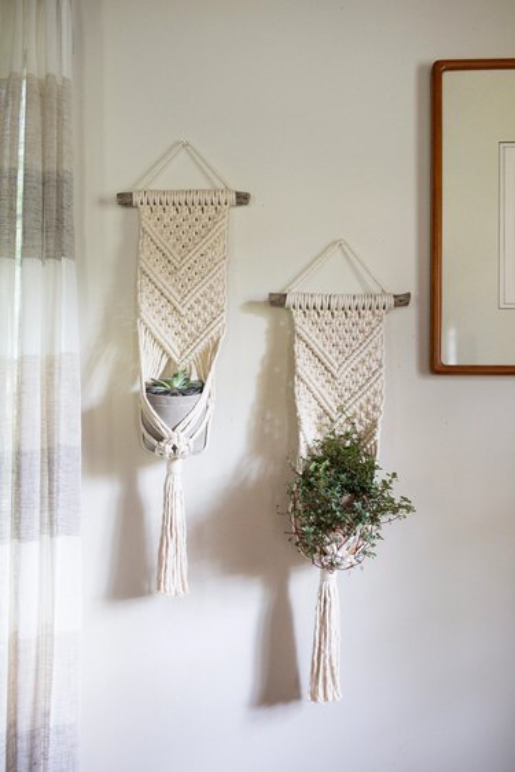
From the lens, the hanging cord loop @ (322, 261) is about 129 cm away.
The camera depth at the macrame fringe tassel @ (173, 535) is 123 cm.
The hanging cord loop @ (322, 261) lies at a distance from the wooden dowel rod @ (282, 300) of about 10 cm.
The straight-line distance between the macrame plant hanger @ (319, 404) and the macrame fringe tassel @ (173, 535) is 32 cm.
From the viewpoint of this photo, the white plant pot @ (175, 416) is 121 cm away.
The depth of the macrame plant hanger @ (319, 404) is 127 cm.
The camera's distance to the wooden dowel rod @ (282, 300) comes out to 127 cm.
